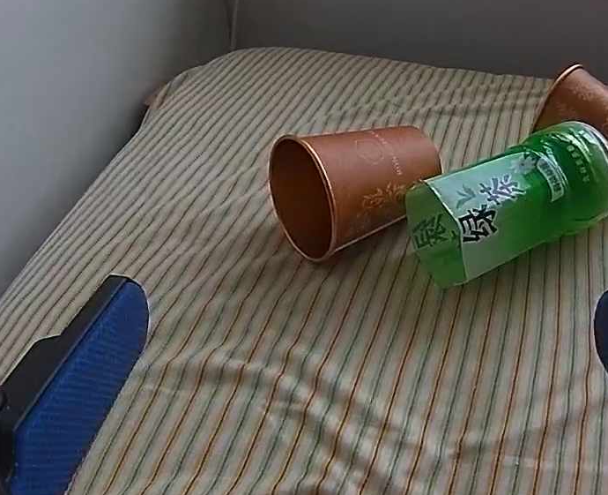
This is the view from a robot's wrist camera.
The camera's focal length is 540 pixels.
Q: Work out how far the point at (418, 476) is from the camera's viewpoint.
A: It's roughly 22.1cm from the lens.
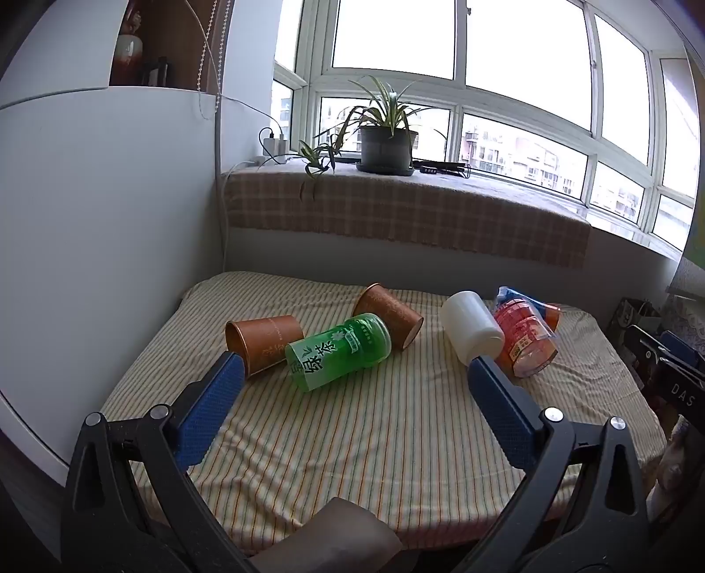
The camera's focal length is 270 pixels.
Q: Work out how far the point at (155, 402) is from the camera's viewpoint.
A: It's roughly 23.7cm from the lens.
